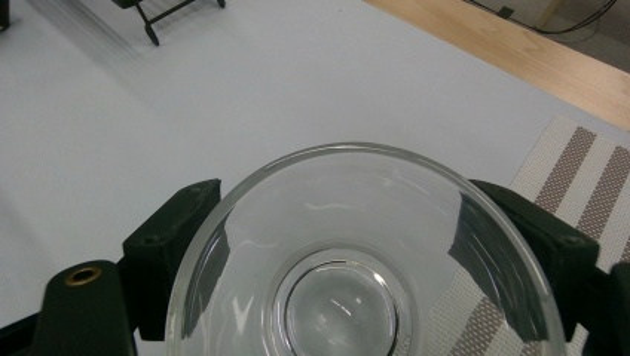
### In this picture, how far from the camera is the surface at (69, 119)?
It's roughly 8.1 in from the lens.

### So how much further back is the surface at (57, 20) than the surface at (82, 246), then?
About 3.5 in.

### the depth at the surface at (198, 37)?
I'd say 9.5 in.

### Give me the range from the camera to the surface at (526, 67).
About 10.0 in from the camera.

